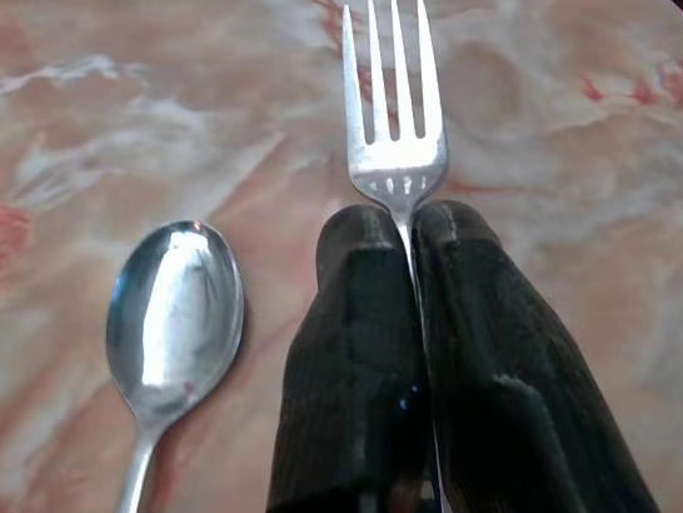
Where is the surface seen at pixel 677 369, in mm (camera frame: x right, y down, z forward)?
(105, 35, 158)

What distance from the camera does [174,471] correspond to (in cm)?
14.0

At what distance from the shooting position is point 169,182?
0.674 feet

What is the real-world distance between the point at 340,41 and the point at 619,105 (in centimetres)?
14.3

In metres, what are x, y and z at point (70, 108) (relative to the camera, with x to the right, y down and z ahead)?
(-0.130, -0.071, 0.238)

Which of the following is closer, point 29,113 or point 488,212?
point 488,212

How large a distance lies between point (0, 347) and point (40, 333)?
0.012 meters

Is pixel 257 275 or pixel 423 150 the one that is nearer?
pixel 423 150

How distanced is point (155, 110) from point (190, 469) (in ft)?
0.540

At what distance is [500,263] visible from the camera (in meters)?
0.074

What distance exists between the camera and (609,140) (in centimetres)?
21.7

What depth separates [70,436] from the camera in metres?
0.146

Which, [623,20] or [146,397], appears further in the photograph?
[623,20]

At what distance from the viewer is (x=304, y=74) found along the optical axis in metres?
0.249

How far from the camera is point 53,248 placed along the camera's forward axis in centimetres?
18.7

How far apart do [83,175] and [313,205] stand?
99mm

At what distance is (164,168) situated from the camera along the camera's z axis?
8.29 inches

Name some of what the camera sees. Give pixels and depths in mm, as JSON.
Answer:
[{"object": "shiny silver four-tined fork", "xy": [397, 159], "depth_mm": 117}]
